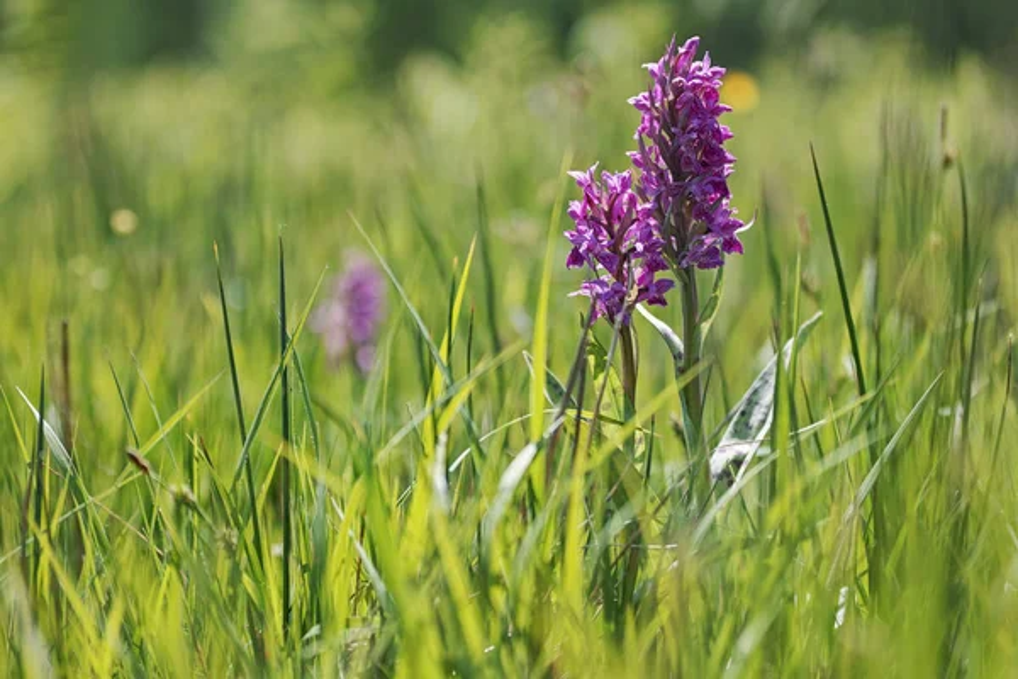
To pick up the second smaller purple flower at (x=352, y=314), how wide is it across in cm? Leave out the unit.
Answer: 3.9
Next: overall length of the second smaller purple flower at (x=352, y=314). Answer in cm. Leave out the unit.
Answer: 6.4
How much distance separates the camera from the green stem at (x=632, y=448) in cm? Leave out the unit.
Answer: 62.9
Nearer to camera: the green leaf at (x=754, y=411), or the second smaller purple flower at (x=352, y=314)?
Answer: green leaf
